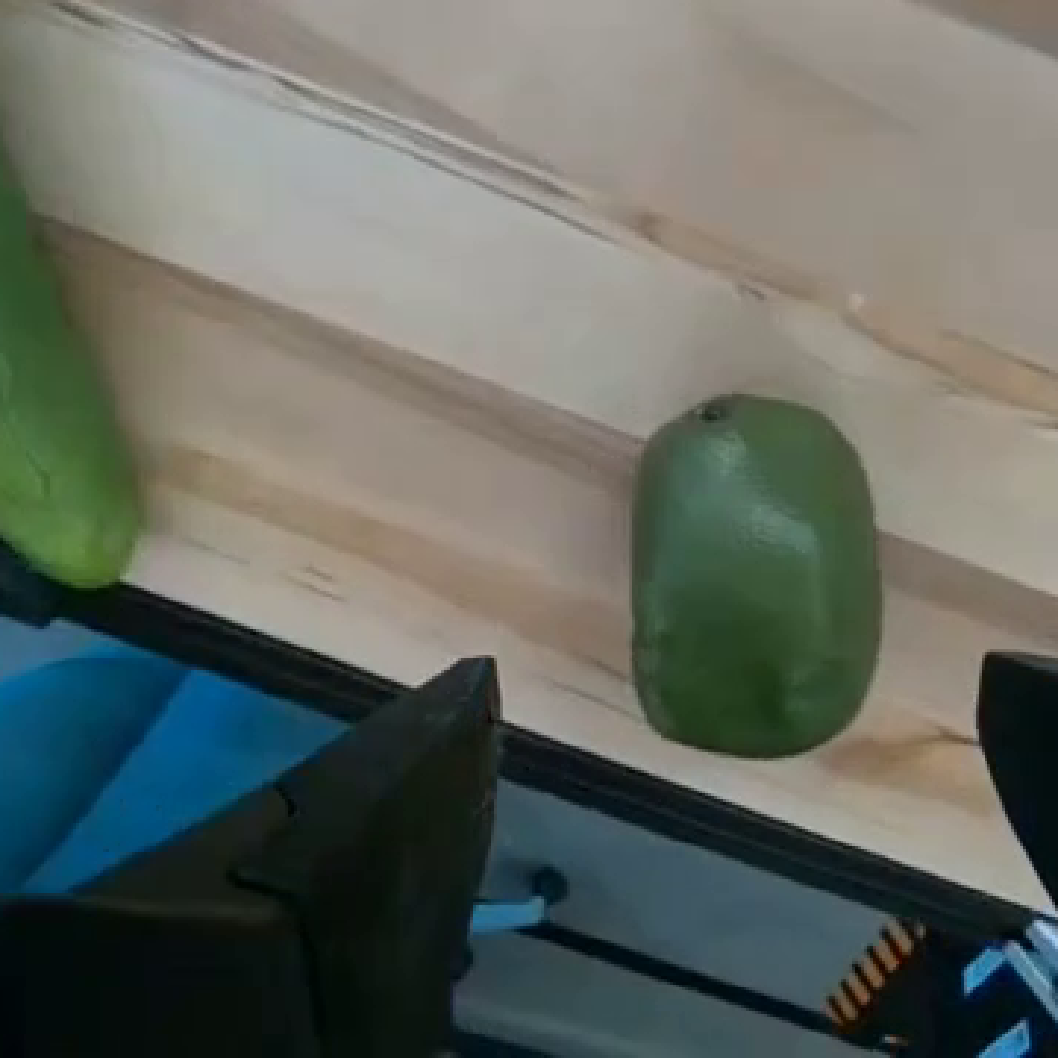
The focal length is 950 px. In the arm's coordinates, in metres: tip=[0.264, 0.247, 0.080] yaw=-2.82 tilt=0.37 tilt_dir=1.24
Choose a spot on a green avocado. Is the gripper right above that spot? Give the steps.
Green avocado: at (756, 574)
Going straight down, the gripper lands at: (800, 435)
Gap right in the image ≈ -0.004 m
Gap up in the image ≈ -0.018 m
Image right, in the arm's axes = (cos(yaw), sin(yaw)) = (cos(-2.82), sin(-2.82)) = (-0.949, -0.316)
Image up, in the arm's axes = (-sin(yaw), cos(yaw)) = (0.316, -0.949)
Move = gap right × image right + gap up × image up = -0.004 × (-0.949, -0.316) + (-0.018) × (0.316, -0.949) = (-0.002, 0.018) m
New position = tip + move = (0.264, 0.247) + (-0.002, 0.018) = (0.262, 0.265) m
Distance to move = √((-0.002)² + 0.018²) = 0.018 m
Lined up (within 0.02 m)? 0.018 < 0.02, so yes
